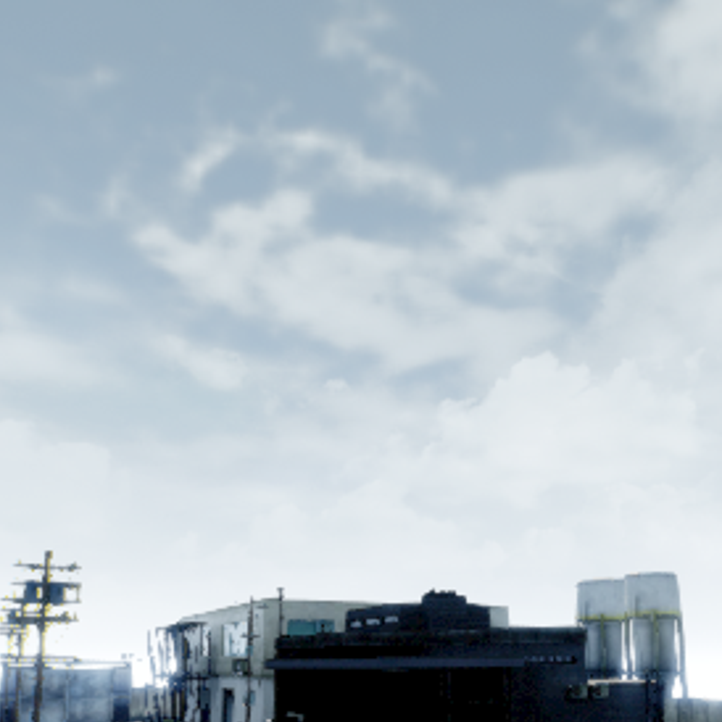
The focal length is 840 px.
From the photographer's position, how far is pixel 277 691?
143 feet

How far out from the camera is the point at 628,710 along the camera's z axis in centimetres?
3234

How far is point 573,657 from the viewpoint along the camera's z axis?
32.3m

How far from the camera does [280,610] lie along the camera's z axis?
55.3 meters

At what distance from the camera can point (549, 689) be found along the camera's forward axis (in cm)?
3122

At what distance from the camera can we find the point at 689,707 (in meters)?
47.3

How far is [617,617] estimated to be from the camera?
65.6 meters

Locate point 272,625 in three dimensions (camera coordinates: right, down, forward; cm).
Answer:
(-574, 1836, 5480)

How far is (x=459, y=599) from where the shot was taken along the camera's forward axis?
1565 inches
